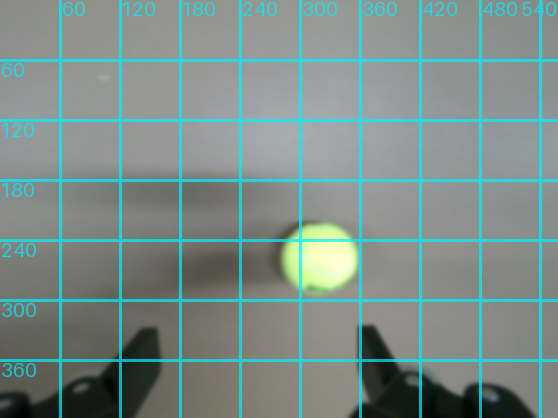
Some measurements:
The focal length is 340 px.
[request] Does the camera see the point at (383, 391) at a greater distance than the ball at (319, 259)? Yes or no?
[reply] No.
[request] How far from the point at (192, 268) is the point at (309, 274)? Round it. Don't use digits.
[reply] Twelve centimetres.
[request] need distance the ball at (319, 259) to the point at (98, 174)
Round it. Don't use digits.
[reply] Twenty-two centimetres.
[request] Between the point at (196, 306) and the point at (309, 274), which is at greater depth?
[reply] The point at (196, 306).
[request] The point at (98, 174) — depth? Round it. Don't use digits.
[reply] Thirty-two centimetres.
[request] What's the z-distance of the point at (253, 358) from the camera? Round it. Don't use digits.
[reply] Thirty-six centimetres.
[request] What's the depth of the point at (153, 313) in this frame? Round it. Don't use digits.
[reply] Thirty-five centimetres.
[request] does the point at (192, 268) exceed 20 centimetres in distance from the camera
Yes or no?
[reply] Yes.
